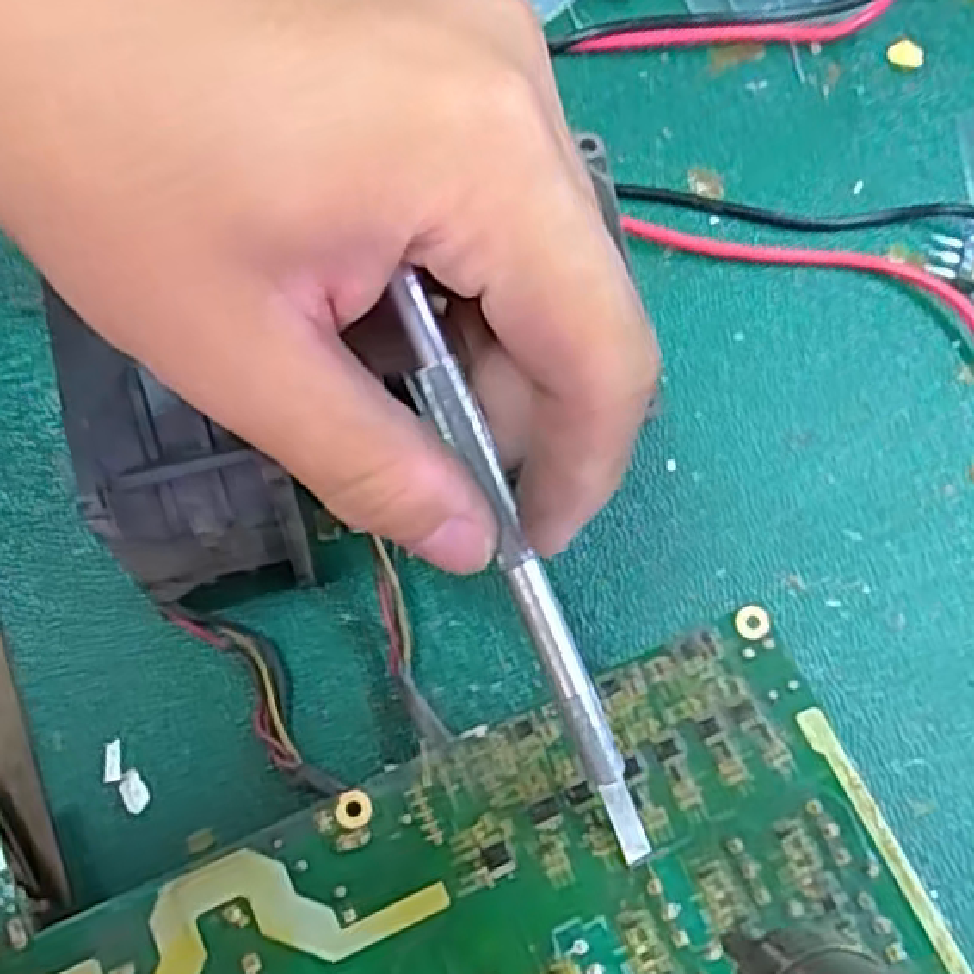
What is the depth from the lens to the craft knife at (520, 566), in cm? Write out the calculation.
Opposite edges: (392, 279), (651, 853)
Physical size across the line of sight ≈ 11.8 cm
Size in pixels = √((651 − 392)² + (853 − 279)²) = 630 px
Focal length ≈ 1060 px
Distance from the camera = focal length × physical size / size in pixels = 1060 × 11.8 / 630 = 19.9 cm
